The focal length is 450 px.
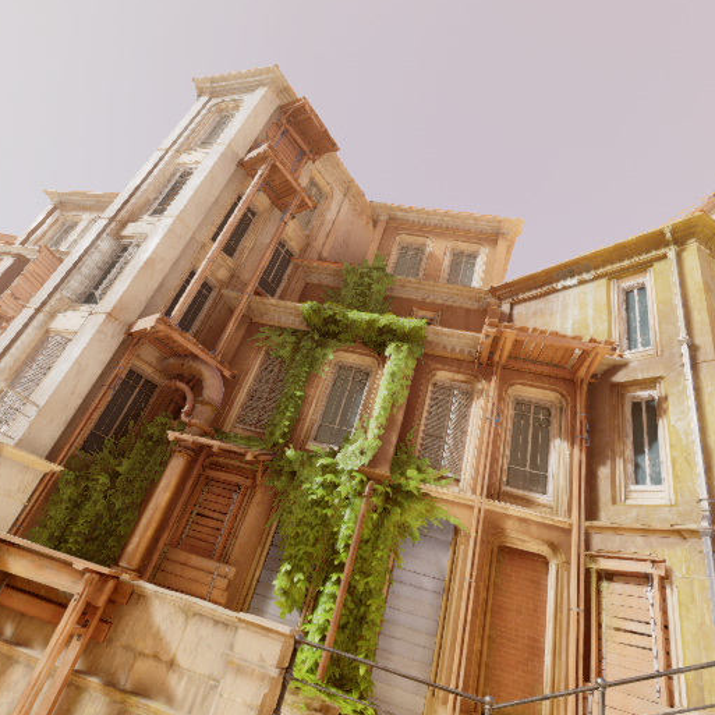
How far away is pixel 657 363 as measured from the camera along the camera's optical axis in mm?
11253

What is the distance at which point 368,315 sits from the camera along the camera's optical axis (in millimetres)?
13200

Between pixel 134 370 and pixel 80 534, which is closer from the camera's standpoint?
pixel 80 534

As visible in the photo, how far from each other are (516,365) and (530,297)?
13.4 feet

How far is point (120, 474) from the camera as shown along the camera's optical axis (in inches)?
440

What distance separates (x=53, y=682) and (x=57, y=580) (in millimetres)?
1043

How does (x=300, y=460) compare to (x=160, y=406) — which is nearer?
(x=300, y=460)

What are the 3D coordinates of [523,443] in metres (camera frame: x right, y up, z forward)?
(4.44, -2.30, 11.91)

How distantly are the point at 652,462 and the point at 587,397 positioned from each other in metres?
2.18

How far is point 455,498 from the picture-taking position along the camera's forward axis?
10.7m

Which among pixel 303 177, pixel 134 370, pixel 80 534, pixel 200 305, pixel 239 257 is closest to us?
pixel 80 534

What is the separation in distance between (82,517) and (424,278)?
44.4ft

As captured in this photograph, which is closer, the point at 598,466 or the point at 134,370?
the point at 598,466

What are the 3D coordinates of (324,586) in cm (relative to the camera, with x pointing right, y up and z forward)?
(-74, -504, 984)

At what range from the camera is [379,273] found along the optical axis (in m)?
17.2

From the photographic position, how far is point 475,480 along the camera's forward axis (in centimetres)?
1105

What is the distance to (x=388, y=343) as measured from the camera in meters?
13.0

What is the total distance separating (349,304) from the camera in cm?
1698

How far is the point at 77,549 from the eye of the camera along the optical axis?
33.1 feet

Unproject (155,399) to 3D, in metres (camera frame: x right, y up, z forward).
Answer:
(-5.87, -1.20, 12.96)

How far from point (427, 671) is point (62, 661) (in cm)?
702

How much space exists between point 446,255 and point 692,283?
8.82 metres

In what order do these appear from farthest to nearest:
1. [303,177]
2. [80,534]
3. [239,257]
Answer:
[303,177], [239,257], [80,534]
